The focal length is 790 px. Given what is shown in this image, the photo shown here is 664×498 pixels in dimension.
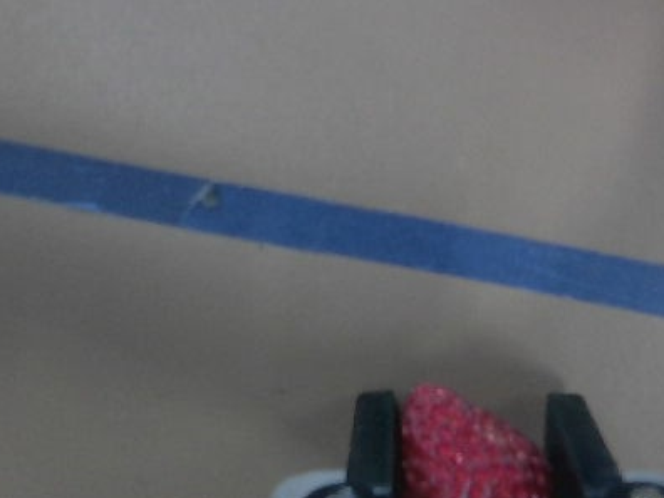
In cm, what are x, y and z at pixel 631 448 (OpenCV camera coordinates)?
(6.0, 4.0, 15.0)

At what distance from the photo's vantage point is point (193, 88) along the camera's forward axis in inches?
5.43

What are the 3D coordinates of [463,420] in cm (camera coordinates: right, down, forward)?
(2.3, 3.0, 13.7)

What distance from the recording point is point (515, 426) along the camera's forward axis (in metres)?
0.151

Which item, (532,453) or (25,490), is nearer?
(532,453)

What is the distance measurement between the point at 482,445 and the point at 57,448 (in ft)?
0.277

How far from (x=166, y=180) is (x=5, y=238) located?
0.032 metres

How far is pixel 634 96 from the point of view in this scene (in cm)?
13.2

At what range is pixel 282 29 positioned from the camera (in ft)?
0.439

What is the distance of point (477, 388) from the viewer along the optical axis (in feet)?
0.490

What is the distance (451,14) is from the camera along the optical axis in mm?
131

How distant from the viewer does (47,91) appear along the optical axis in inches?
5.52

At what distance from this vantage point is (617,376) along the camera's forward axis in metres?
0.146

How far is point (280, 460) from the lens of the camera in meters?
0.157

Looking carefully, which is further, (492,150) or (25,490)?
(25,490)

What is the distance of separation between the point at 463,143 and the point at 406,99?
13mm

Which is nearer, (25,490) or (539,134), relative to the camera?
(539,134)

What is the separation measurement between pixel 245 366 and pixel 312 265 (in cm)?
2.4

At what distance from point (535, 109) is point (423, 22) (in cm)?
2.4

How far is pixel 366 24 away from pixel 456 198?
1.33 inches

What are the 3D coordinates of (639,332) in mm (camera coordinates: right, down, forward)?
(58, 16, 144)
